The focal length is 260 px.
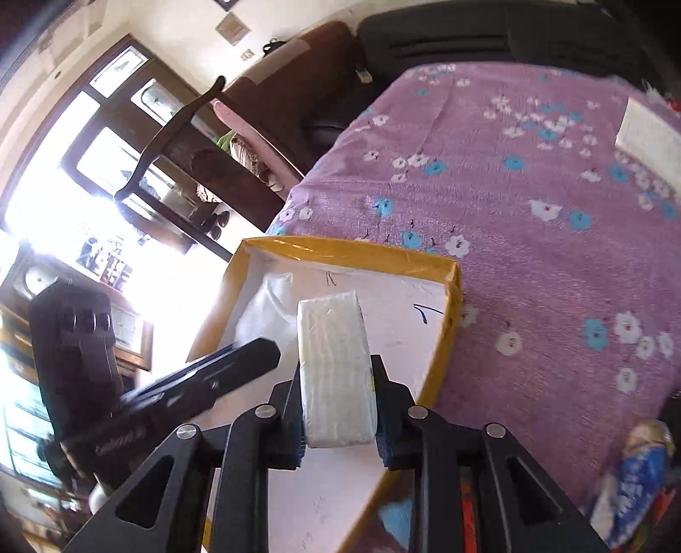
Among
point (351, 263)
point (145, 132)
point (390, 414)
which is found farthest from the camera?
point (145, 132)

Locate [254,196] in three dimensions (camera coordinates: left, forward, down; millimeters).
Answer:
(244, 714, -290)

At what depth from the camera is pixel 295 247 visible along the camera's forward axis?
0.243 m

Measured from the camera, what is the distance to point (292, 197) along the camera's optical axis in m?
0.346

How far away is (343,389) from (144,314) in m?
3.368

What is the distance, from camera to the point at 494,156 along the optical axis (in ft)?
0.677

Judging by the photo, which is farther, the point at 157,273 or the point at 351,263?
the point at 157,273

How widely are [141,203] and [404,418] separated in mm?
3147

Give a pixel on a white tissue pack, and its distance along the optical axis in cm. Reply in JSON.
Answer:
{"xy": [336, 374], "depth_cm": 8.2}

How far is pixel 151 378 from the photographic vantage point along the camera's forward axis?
2074 mm

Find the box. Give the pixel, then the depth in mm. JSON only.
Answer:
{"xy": [450, 288], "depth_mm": 138}

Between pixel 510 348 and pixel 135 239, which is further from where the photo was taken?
pixel 135 239

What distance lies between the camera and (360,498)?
0.473 feet

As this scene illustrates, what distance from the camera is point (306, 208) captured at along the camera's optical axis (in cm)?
30.5

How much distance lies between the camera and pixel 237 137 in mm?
1101

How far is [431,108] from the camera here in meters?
0.291

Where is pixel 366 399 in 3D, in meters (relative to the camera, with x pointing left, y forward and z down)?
(-0.010, 0.078, 0.034)

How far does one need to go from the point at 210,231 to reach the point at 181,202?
0.609 m

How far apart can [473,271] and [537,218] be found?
0.075m
